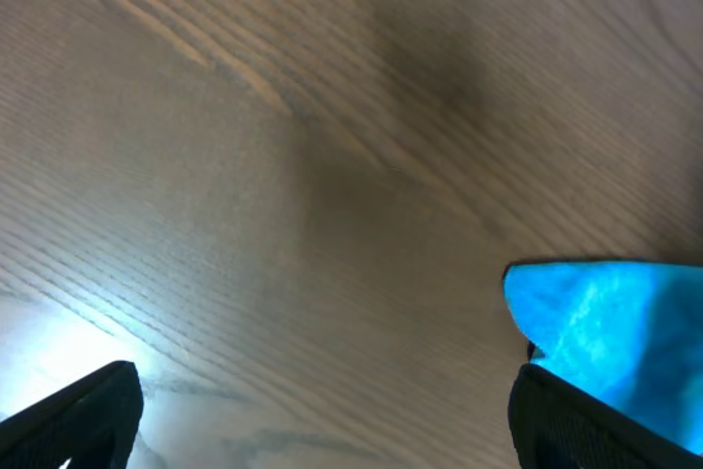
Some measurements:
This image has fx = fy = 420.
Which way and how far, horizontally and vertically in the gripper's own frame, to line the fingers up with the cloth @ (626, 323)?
right 24.7 cm, then down 14.2 cm

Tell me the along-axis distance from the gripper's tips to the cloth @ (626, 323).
approx. 20.3 cm

